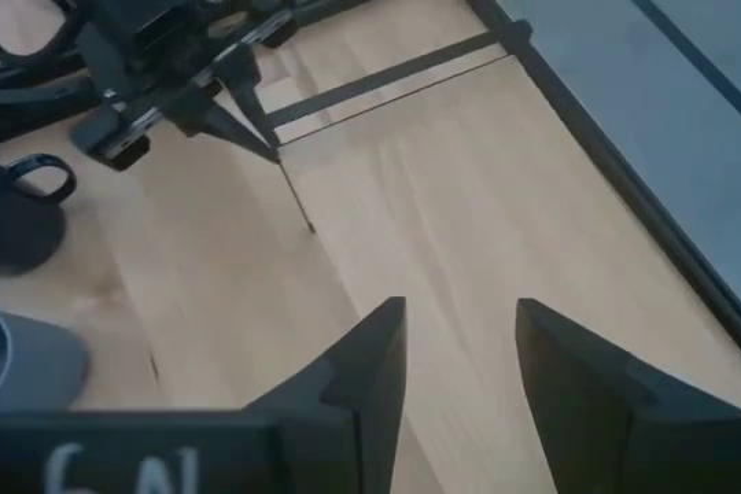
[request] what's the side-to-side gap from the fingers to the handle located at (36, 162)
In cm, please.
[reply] Left: 34.5 centimeters.
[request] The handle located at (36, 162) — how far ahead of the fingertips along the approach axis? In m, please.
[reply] 0.284 meters.
